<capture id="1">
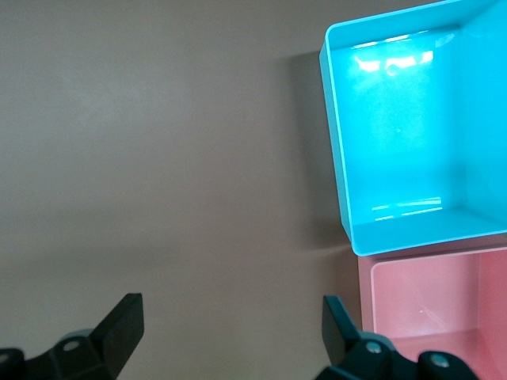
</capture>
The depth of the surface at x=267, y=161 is 51.9 centimeters.
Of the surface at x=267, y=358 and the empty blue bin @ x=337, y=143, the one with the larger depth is the surface at x=267, y=358.
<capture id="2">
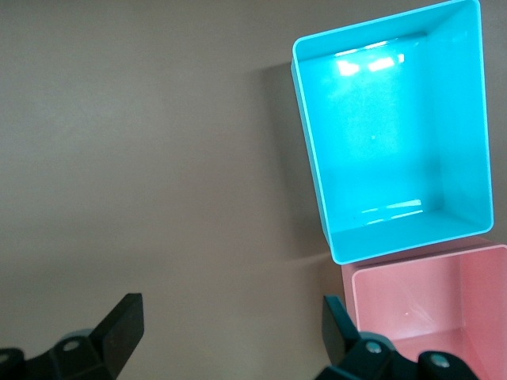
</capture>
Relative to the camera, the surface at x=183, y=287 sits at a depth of 55.9 centimeters.
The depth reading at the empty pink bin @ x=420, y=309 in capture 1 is 57.7 centimeters.
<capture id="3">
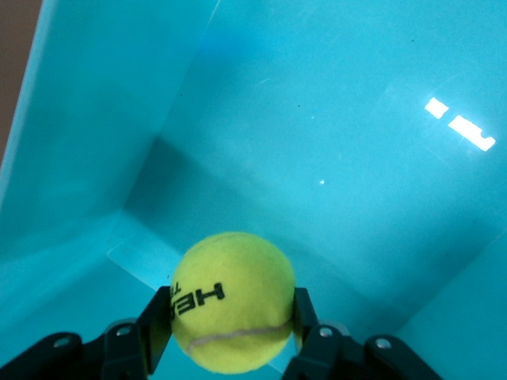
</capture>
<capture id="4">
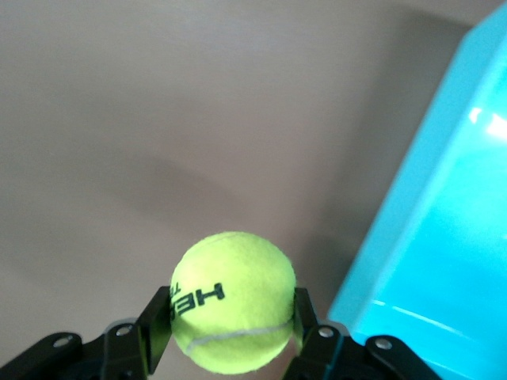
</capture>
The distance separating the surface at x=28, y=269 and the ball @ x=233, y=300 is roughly 37.9 centimeters.
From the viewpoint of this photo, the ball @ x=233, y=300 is 12.6 centimeters away.
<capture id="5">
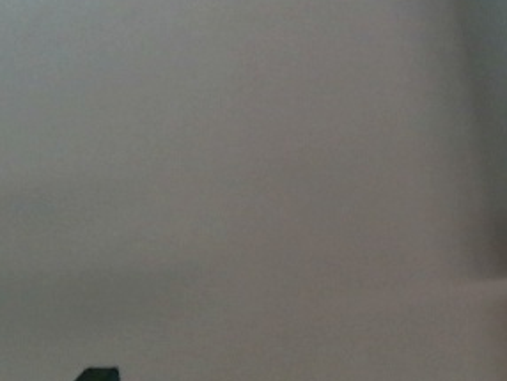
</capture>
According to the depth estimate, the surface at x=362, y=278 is 56.0 centimeters from the camera.
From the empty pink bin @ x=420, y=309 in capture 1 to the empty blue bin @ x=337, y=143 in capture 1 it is 37.8 centimeters.
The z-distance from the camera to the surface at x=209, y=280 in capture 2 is 55.8 centimeters.
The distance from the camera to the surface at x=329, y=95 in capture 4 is 26.8 centimeters.
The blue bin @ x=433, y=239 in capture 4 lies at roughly 28.8 centimeters from the camera.
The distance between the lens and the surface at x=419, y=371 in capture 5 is 57.3 centimeters.
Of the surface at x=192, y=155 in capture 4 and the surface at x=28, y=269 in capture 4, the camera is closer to the surface at x=192, y=155 in capture 4.
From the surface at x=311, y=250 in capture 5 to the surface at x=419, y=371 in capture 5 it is 13.9 centimeters.
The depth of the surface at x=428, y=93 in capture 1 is 49.2 centimeters.
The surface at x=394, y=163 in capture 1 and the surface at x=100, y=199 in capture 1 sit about 51.4 centimeters from each other.
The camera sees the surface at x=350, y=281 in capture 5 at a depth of 56.2 centimeters.
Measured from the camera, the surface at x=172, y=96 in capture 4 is 29.3 centimeters away.
